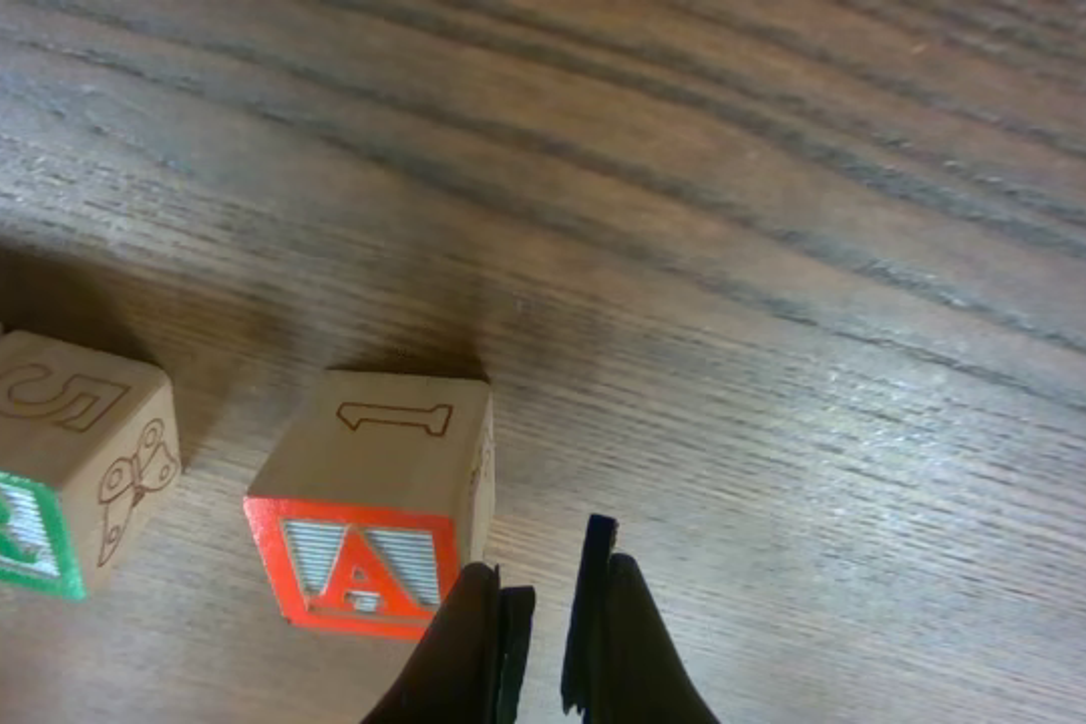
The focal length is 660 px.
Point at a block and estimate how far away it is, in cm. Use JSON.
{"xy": [373, 491], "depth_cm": 9.3}
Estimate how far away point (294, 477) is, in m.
0.10
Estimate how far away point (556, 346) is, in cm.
10.4
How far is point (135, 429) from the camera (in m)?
0.11
